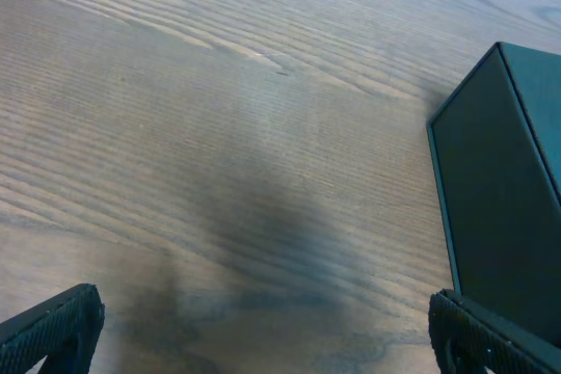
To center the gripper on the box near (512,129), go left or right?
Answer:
right
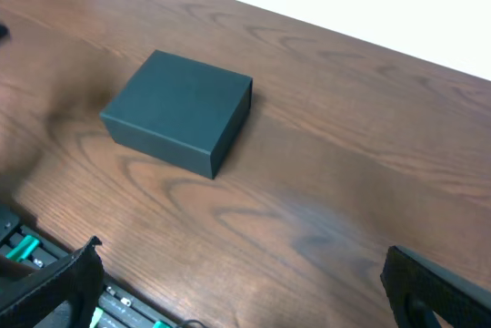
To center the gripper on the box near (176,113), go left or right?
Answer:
left
